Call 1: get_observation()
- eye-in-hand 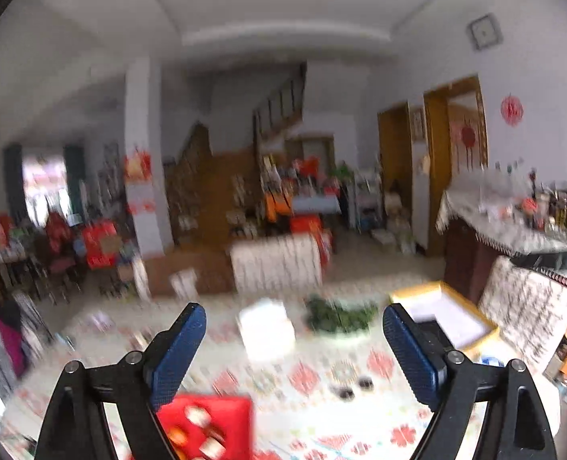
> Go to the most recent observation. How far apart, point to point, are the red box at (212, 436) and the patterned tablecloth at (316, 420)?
0.20 m
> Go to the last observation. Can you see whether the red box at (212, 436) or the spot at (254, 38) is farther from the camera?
the spot at (254, 38)
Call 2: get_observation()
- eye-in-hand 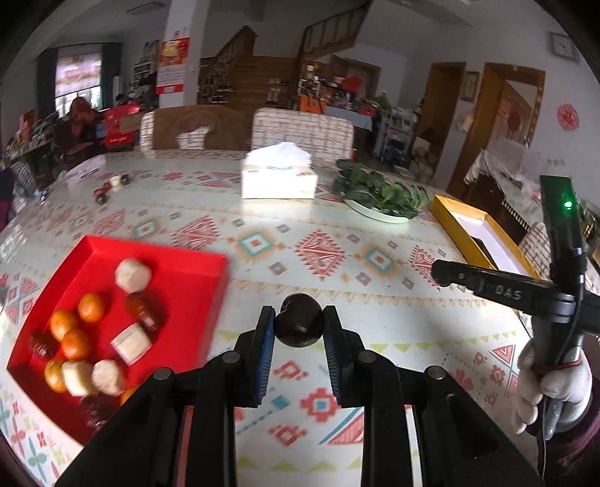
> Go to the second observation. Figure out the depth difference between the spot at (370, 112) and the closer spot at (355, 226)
1.98 m
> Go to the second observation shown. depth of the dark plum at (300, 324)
0.11 m
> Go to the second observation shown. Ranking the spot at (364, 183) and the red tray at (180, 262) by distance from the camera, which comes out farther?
the spot at (364, 183)
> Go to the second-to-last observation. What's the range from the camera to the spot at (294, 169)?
3.35 m
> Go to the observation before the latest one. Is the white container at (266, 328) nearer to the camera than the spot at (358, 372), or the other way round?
the spot at (358, 372)
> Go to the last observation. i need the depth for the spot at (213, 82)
2.68 m
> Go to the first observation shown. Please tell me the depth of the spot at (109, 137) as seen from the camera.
4.42 m
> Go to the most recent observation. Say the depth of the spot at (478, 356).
0.21 m
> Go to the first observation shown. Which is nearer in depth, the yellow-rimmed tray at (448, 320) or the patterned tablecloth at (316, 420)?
the patterned tablecloth
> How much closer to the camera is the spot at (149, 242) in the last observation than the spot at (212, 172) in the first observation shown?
3.83 m
